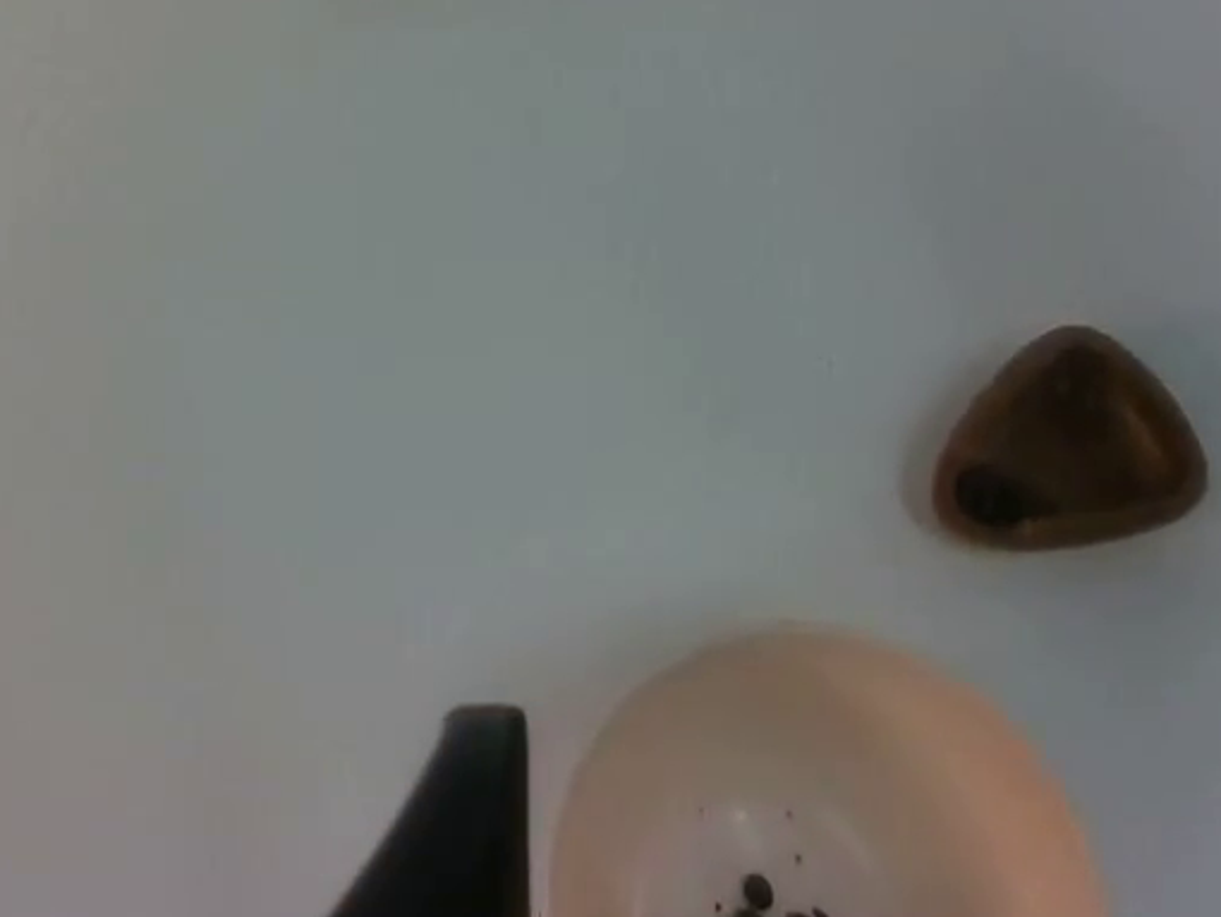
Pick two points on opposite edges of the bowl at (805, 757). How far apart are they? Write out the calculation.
Real span ≈ 13.7 cm
Edges: (570, 787), (1059, 787)
Span in pixels = 1059 − 570 = 489 px
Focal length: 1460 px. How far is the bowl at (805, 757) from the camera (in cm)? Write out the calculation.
Depth = focal length × real span / span in pixels = 1460 × 13.7 / 489 = 40.9 cm
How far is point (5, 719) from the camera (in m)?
0.438
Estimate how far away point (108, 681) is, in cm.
44.6
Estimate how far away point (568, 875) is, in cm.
43.5
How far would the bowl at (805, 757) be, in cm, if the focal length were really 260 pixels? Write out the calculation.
Depth = focal length × real span / span in pixels = 260 × 13.7 / 489 = 7.3 cm
